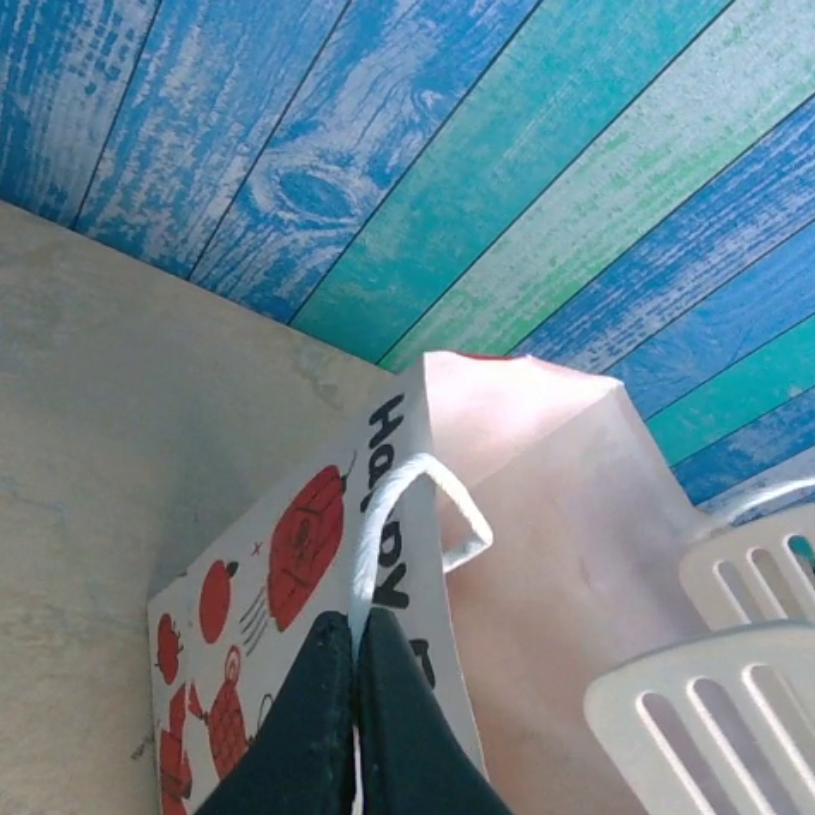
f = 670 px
The bag near column 573, row 592 lies roughly 20.4 cm from the fingertips.
